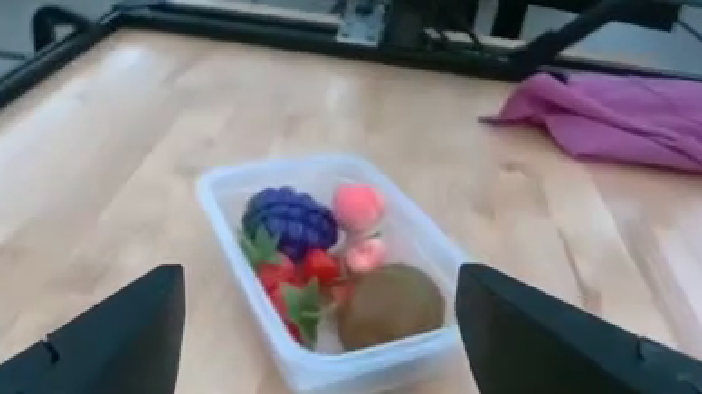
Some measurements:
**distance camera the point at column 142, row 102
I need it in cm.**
Around 55.1 cm.

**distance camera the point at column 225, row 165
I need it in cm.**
Around 47.5 cm.

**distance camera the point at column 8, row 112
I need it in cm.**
Around 49.8 cm.

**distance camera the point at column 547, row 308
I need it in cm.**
Around 8.9 cm.

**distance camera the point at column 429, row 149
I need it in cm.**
Around 54.9 cm.

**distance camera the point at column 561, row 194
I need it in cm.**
Around 50.9 cm.

